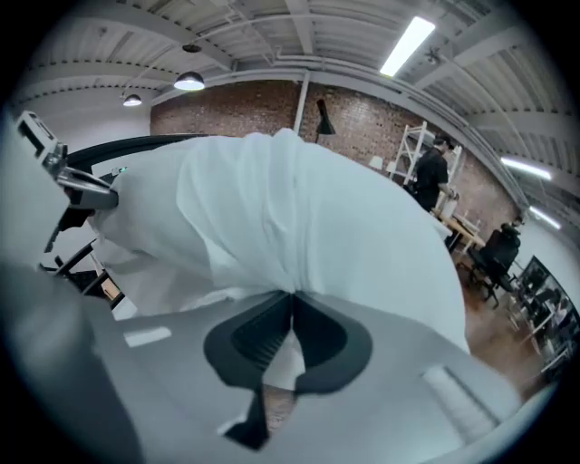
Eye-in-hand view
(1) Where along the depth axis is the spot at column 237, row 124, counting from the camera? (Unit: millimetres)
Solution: 2619
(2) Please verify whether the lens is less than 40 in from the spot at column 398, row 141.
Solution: No
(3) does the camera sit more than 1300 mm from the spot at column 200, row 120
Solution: Yes
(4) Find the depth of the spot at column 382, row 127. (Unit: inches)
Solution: 79.4
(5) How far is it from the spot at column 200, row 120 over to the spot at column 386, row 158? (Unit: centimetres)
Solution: 457.6
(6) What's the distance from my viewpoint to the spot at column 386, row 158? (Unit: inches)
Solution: 89.4
